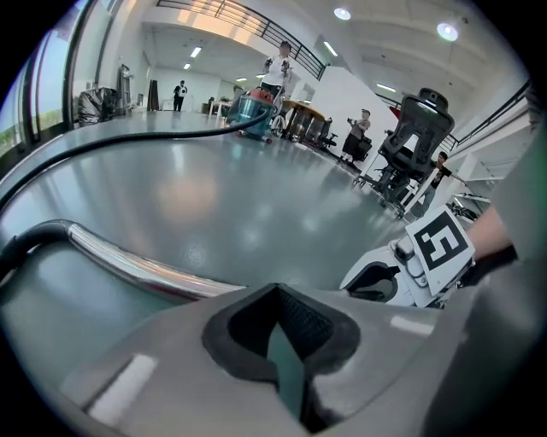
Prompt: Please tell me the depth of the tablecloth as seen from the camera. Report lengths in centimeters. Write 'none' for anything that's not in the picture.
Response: none

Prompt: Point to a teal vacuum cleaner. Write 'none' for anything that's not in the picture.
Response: (249, 110)

